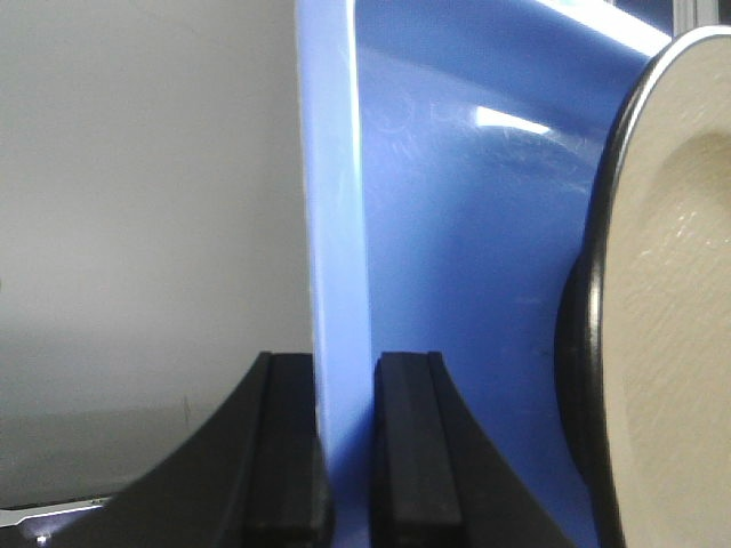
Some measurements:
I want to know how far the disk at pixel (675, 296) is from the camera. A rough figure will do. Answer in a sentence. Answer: It's 21 cm away.
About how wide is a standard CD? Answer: A standard CD is about 12 centimetres across.
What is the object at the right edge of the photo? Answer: It is a round, beige-faced object with a dark rim, like a pan or lid.
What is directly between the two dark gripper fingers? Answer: The light blue rim
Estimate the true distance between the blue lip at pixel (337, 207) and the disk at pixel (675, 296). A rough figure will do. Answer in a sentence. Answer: That's roughly 16 cm.
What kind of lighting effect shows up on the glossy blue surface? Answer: Bright white reflections
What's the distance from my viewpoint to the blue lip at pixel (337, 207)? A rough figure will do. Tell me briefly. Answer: Depth: 11 cm.
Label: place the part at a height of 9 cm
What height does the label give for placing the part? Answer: 9 cm
